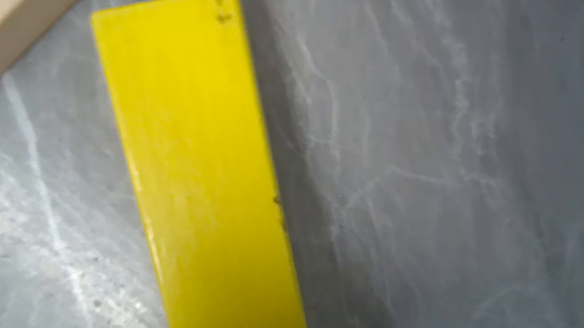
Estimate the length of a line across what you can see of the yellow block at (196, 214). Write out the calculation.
Real size: about 3.0 cm
Edge pixels: (144, 226), (278, 197)
Size in the image = sqrt((278 - 144)^2 + (226 - 197)^2) = 137 px
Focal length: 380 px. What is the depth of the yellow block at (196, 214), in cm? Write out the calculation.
Distance from the camera = focal length * real size / size in the image = 380 * 3.0 / 137 = 8.3 cm
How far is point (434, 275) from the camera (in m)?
0.107
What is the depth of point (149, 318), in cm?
10.0
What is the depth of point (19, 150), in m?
0.093
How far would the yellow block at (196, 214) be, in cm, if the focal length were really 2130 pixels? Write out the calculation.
Distance from the camera = focal length * real size / size in the image = 2130 * 3.0 / 137 = 46.6 cm
